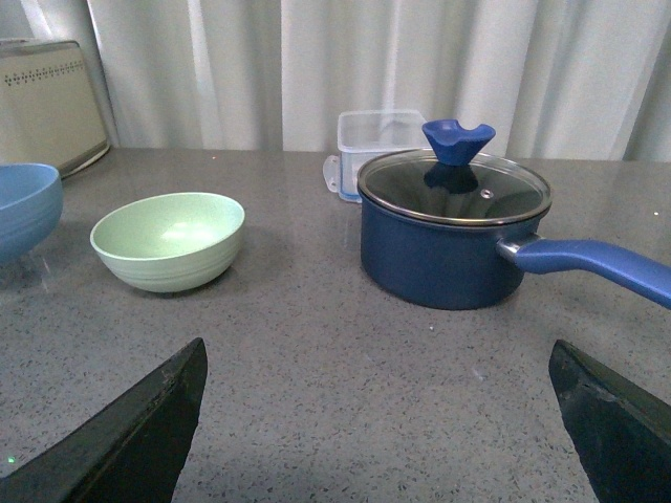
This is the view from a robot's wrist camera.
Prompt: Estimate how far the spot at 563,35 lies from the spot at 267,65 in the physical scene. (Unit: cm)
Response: Approximately 46.7cm.

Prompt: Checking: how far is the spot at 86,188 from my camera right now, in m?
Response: Approximately 0.609m.

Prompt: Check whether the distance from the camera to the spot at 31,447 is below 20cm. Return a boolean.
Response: False

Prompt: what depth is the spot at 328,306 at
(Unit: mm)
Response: Approximately 361mm.

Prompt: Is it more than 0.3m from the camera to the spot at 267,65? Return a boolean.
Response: True

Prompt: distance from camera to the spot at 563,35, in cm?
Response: Approximately 63.6cm.

